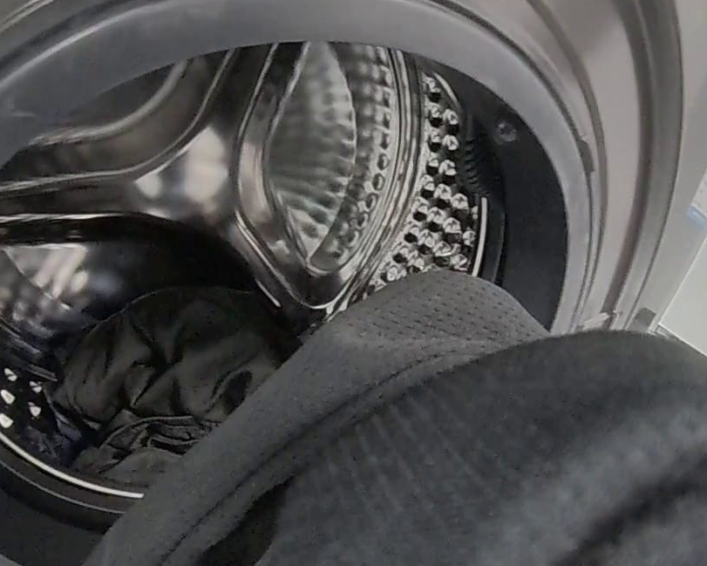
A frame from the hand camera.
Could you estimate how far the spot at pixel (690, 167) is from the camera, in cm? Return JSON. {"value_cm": 22.1}
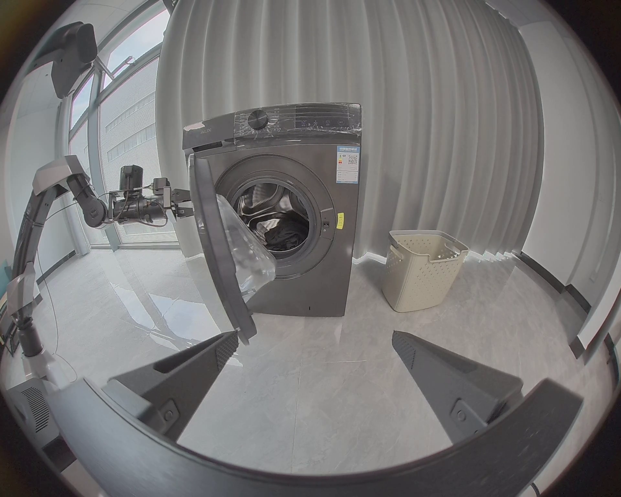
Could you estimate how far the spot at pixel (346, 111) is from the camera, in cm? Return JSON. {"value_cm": 37.5}
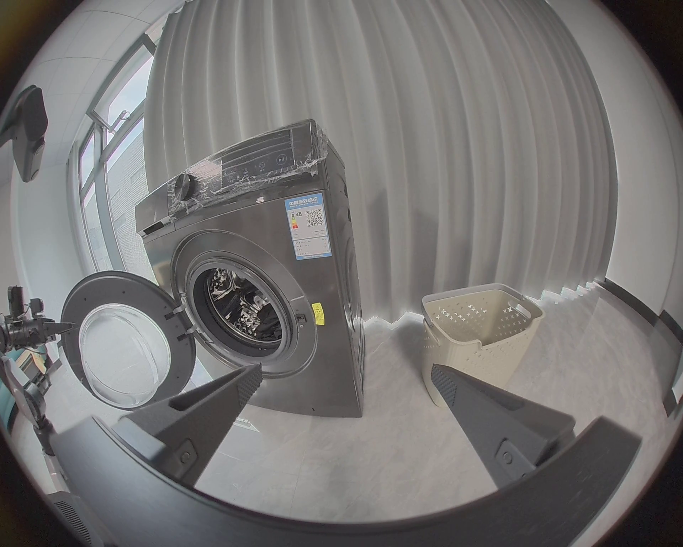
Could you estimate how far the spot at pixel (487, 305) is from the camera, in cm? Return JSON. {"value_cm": 60.6}
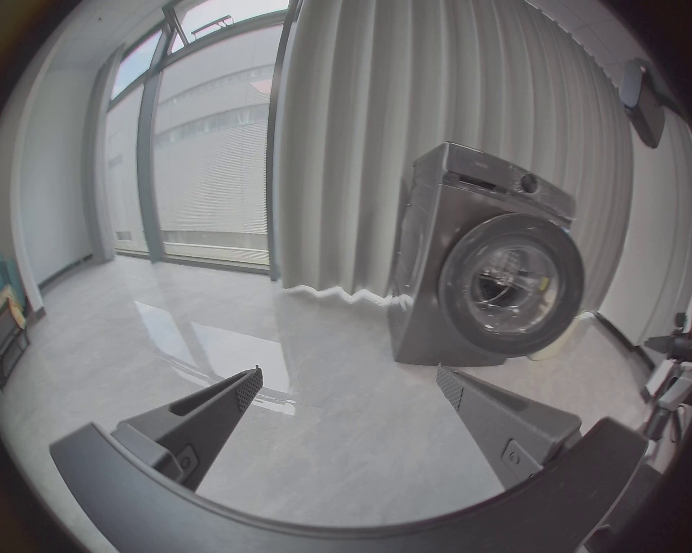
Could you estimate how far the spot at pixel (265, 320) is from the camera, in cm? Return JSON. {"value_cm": 92.2}
